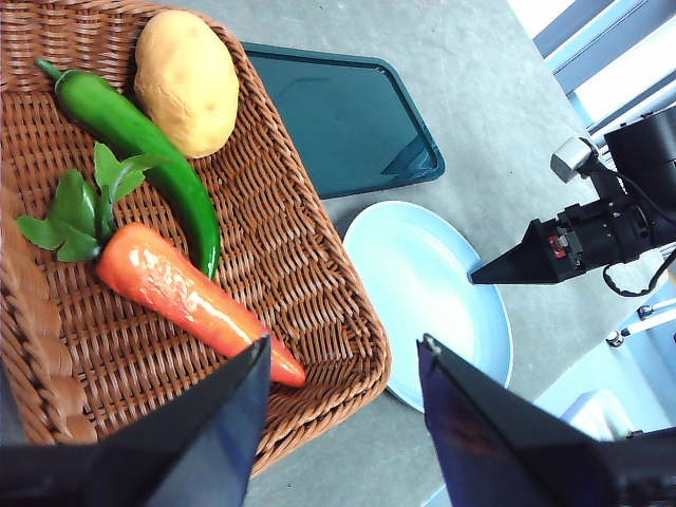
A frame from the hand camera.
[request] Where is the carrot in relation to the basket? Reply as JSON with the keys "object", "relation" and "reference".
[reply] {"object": "carrot", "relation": "in", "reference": "basket"}
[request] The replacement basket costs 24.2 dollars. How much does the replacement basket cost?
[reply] The replacement basket costs 24.2 dollars.
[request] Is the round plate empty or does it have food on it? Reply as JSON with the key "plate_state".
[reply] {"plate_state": "empty"}
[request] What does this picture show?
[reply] A wicker basket holding a potato, a green chili pepper and a carrot sits on a grey surface beside a plate and a dark green tray, with robot grippers in view.
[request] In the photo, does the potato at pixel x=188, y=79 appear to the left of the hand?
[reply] Yes.
